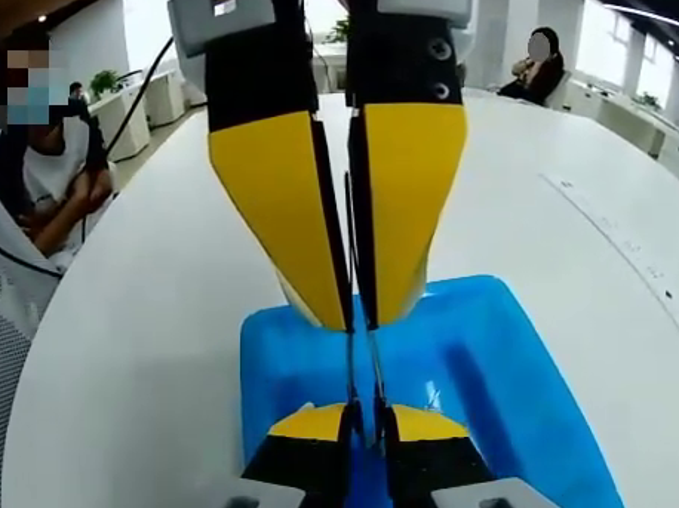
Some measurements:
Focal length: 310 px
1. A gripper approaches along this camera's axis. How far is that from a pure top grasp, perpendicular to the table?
49°
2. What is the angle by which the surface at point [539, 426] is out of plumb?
6°
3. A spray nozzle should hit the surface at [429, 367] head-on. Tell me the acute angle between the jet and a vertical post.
5°
